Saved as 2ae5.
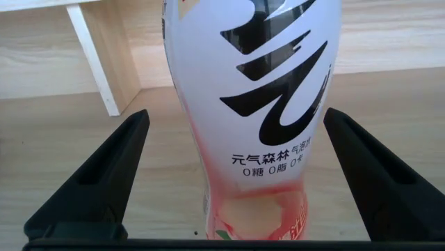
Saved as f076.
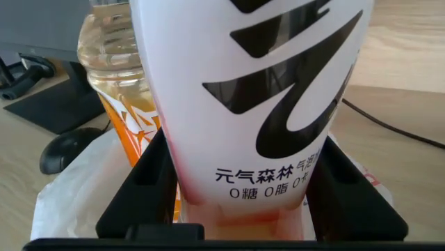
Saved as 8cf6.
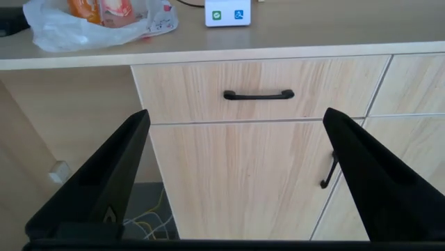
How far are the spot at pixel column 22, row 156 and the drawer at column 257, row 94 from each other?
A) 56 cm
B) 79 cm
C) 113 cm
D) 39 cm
C)
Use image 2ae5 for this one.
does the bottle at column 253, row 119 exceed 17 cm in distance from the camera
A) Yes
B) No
B)
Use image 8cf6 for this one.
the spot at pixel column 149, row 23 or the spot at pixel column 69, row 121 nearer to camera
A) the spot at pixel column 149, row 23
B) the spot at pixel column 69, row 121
A)
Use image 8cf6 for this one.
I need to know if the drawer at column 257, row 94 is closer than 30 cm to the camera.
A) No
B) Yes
A)
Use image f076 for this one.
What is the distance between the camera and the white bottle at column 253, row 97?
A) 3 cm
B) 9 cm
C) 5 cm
C)
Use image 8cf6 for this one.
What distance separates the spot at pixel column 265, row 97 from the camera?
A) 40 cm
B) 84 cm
A)
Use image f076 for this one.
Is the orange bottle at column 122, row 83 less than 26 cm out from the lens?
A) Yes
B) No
A)
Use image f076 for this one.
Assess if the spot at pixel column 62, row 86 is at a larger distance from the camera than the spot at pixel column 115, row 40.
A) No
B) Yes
B)
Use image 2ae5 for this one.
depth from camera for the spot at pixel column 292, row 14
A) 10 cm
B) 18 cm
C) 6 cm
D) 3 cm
C)
